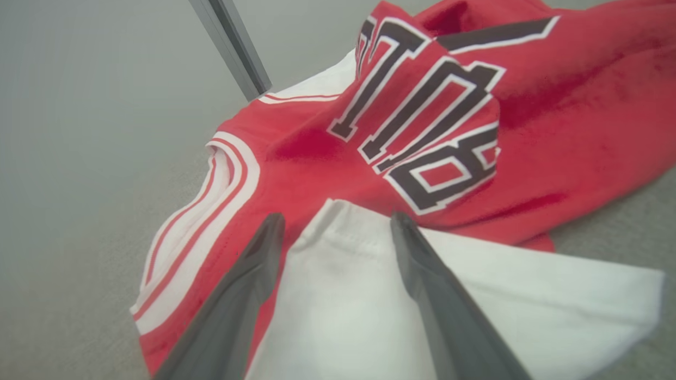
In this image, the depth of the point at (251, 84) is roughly 605 mm.
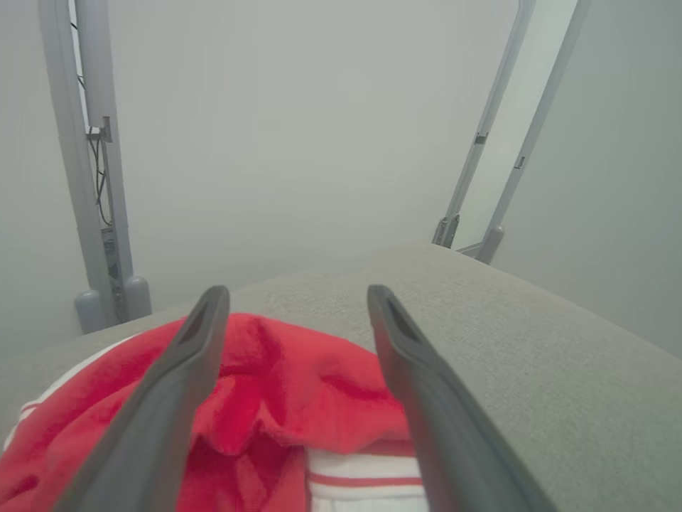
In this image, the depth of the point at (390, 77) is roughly 749 mm.
